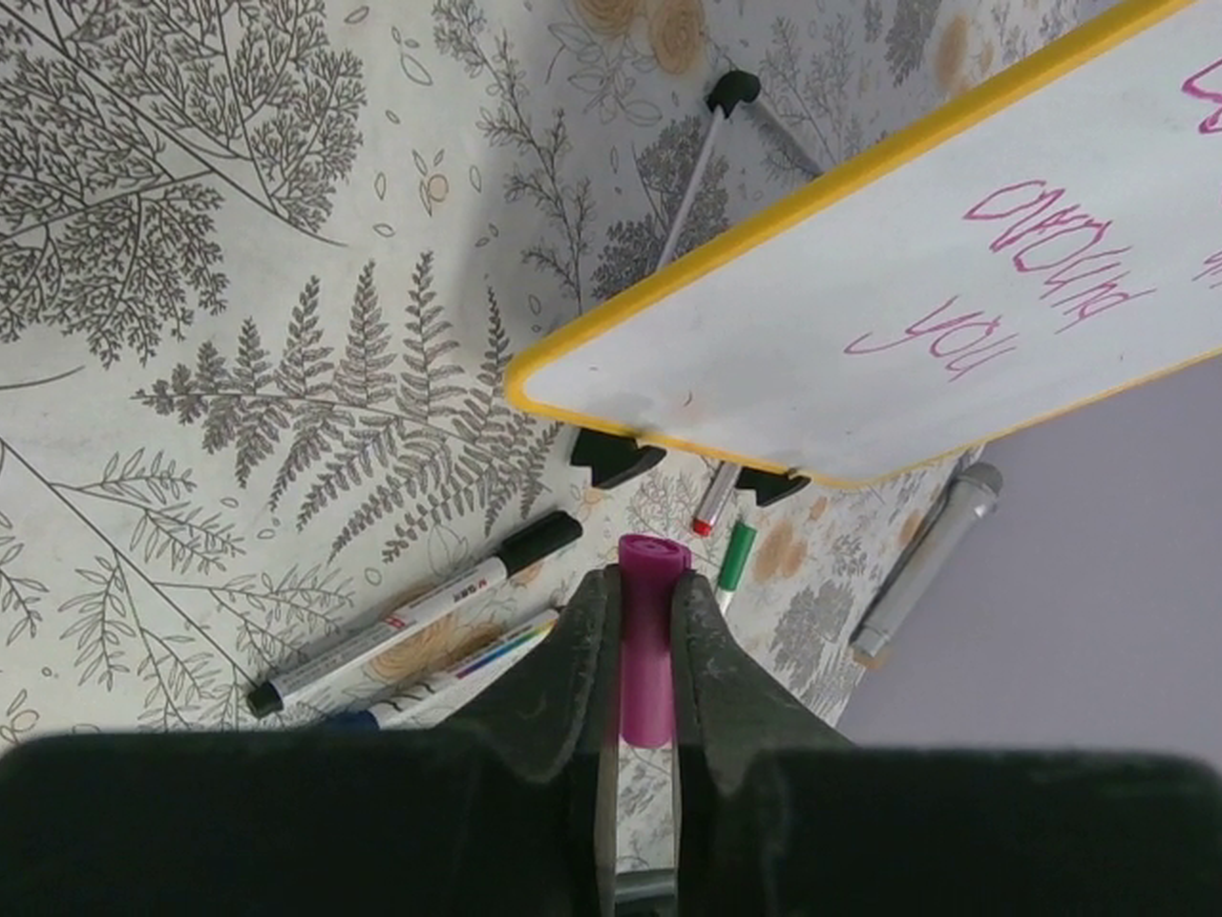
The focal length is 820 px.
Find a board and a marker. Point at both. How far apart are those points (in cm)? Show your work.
Board: pixel (1146, 201), depth ≈ 24.4 cm
Marker: pixel (550, 533), depth ≈ 33.4 cm
Offset across the image ≈ 21.8 cm
Depth offset = 33.4 - 24.4 = 9.0 cm
Total distance = √(offset across the image² + depth offset²) = √(21.8² + 9.0²) = 23.6 cm
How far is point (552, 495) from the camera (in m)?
0.338
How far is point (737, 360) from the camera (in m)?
0.283
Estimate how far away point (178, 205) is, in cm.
18.9
